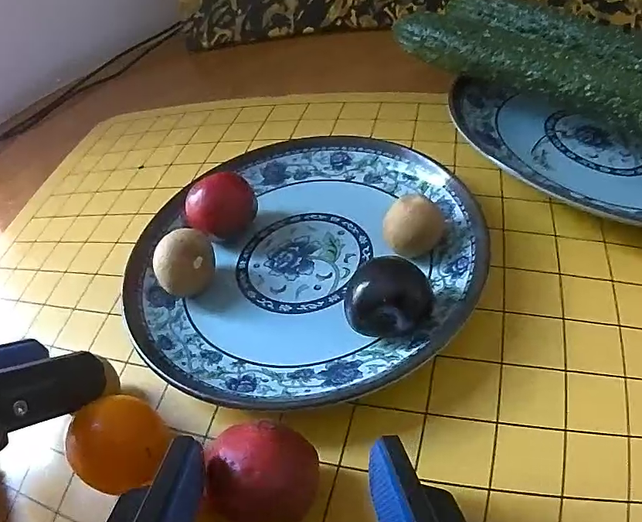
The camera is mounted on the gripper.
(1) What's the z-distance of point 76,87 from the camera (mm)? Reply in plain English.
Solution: Looks like 464 millimetres.
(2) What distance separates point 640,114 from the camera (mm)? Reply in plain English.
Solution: Its depth is about 182 millimetres.
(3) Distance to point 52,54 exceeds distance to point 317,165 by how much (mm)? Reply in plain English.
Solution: Something like 226 millimetres.
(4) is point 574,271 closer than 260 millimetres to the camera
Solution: yes
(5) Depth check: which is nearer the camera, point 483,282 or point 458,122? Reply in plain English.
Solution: Point 483,282 is closest.
